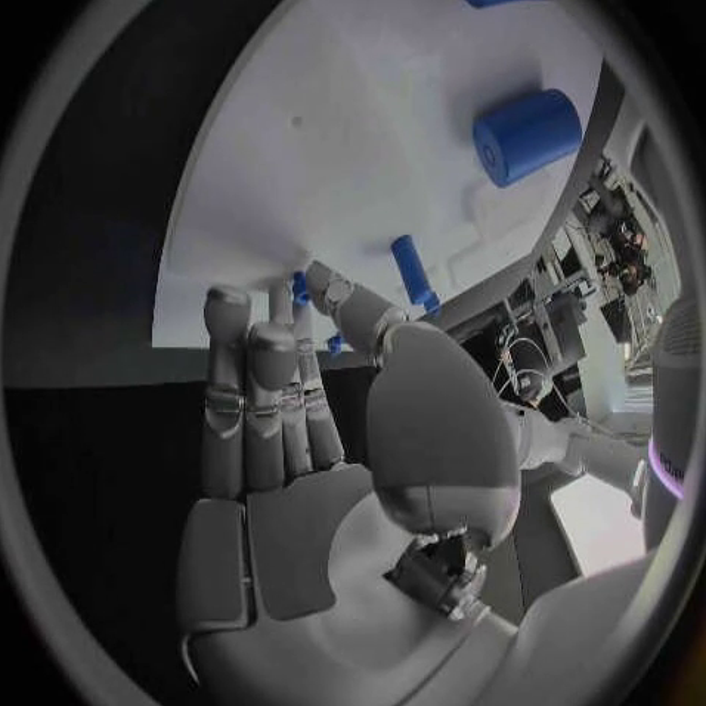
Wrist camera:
Input: Does the blue peg at 412,268 fall at a range of less than 0.23 m from the camera? Write 1 for yes and 0 for no.
Output: 1
Input: For this image, is pixel 350,132 less than 0.1 m away from the camera? Write 1 for yes and 0 for no.
Output: 1
Input: Camera distance of pixel 303,216?
Output: 0.09 m from the camera.
Input: Camera distance of pixel 346,188?
Output: About 0.08 m from the camera.
Input: Pixel 395,216 or pixel 458,219, which one's closer?
Output: Pixel 395,216 is closest.
